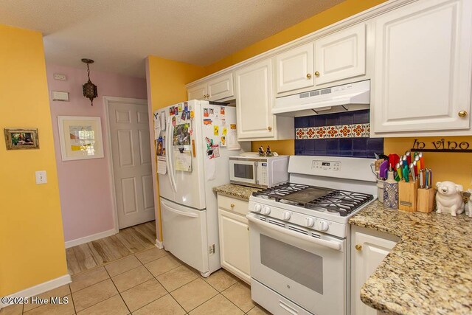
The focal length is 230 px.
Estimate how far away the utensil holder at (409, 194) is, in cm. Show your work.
Endpoints: (410, 181), (410, 212)
Real span ≈ 18.0 cm
Apparent span = 212 − 181 = 31 px
Depth = focal length × real span / apparent span = 230 × 18.0 / 31 = 133.5 cm
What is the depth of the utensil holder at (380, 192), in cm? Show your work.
Endpoints: (380, 179), (379, 201)
Real span ≈ 14.6 cm
Apparent span = √((380 − 379)² + (201 − 179)²) = 22 px
Depth = focal length × real span / apparent span = 230 × 14.6 / 22 = 152.6 cm
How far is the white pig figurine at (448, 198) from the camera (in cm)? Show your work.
Endpoints: (450, 181), (451, 215)
Real span ≈ 18.9 cm
Apparent span = √((451 − 450)² + (215 − 181)²) = 34 px
Depth = focal length × real span / apparent span = 230 × 18.9 / 34 = 127.9 cm
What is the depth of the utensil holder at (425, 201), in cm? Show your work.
Endpoints: (425, 188), (425, 213)
Real span ≈ 14.2 cm
Apparent span = 213 − 188 = 25 px
Depth = focal length × real span / apparent span = 230 × 14.2 / 25 = 130.6 cm
